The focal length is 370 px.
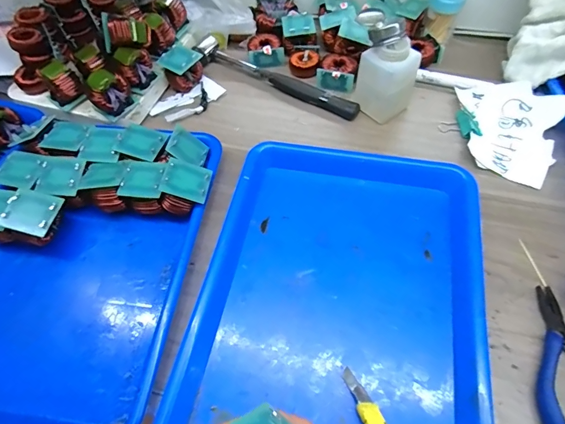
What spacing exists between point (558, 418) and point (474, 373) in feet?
0.232

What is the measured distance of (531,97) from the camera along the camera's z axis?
0.466 meters

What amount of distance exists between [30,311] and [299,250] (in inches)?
10.98

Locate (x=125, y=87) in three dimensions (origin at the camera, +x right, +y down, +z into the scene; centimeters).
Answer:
(-19.8, -15.7, 46.4)

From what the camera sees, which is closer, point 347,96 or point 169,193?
point 169,193

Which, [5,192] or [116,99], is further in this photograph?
[116,99]

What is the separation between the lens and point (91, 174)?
0.402 metres

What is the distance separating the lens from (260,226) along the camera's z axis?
0.402 m

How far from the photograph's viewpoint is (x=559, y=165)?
0.421 m

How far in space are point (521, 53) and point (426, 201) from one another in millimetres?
265

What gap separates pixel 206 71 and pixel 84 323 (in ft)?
1.274

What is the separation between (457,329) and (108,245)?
36.3 cm

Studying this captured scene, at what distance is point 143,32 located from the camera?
0.474 meters

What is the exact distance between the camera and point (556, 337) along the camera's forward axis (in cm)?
31.5

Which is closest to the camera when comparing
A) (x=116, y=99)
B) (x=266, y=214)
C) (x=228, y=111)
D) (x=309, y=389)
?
(x=309, y=389)

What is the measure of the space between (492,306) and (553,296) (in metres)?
0.056

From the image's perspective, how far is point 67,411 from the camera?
0.317 metres

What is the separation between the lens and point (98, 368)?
0.335 metres

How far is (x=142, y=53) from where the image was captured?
0.474m

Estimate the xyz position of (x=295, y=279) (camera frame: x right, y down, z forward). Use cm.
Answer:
(1.3, 6.8, 36.9)

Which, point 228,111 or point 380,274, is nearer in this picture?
point 380,274

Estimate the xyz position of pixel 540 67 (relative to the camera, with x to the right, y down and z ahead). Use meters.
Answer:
(0.330, -0.185, 0.469)

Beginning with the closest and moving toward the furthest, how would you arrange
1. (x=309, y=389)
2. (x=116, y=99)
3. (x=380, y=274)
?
(x=309, y=389) < (x=380, y=274) < (x=116, y=99)
